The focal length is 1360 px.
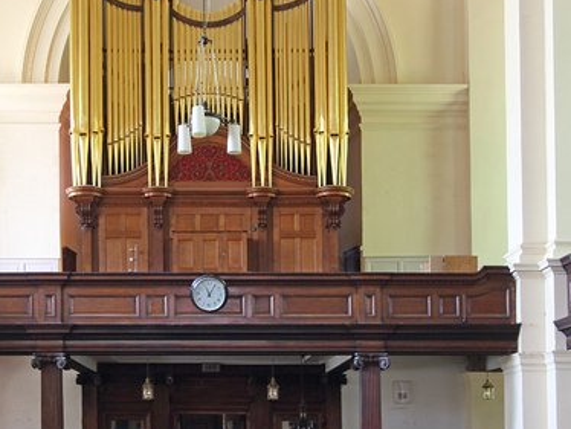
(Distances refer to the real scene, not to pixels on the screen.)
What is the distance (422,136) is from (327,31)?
2733mm

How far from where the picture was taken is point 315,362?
18.7 m

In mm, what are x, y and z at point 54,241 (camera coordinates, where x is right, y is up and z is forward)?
(-3285, -392, 19190)

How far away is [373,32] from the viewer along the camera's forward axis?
2008cm

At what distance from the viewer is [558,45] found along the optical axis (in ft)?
47.1

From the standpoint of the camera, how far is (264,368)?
18906mm

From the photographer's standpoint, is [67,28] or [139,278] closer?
[139,278]

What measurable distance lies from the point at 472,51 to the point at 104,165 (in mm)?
5583

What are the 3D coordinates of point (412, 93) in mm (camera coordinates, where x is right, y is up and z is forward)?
(1830, 1735, 19608)

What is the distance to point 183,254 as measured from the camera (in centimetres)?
1819

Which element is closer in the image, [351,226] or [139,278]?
[139,278]

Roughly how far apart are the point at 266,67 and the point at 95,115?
2357 mm

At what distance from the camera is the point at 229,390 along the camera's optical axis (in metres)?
19.2

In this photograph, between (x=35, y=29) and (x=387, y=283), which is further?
(x=35, y=29)

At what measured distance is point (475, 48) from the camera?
19510mm

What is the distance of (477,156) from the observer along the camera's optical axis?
1941 centimetres

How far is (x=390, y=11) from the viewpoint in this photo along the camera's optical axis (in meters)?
20.0

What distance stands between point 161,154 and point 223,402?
3.79 m

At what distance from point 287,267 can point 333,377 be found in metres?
1.79

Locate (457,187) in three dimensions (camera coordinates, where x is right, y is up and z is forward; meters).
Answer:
(2.49, 0.40, 19.83)

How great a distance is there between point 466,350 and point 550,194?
6.68 ft
